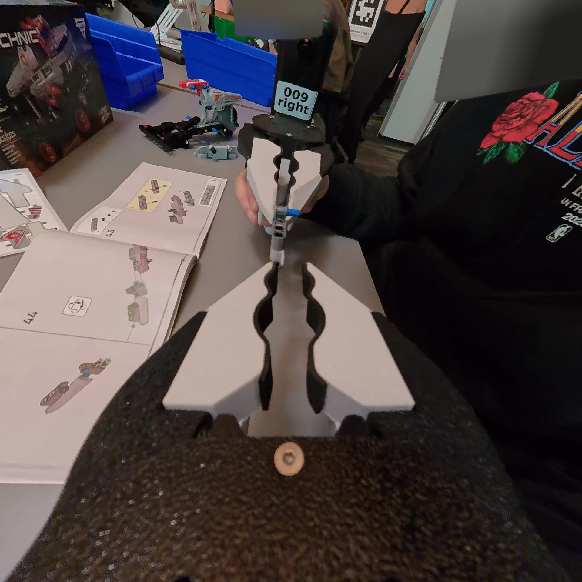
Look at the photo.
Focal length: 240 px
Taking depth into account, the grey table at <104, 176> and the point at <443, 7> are 4.399 meters apart.
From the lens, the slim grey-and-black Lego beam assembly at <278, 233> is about 0.156 meters away.
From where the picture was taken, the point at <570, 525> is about 0.181 meters away.
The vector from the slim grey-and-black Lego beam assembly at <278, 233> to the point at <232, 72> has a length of 0.826 meters.
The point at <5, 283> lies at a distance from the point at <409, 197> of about 0.486 meters.
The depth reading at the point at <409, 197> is 0.390 meters.
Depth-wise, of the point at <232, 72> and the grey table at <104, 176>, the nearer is the grey table at <104, 176>.
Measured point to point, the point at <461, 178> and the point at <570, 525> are 0.315 meters apart.
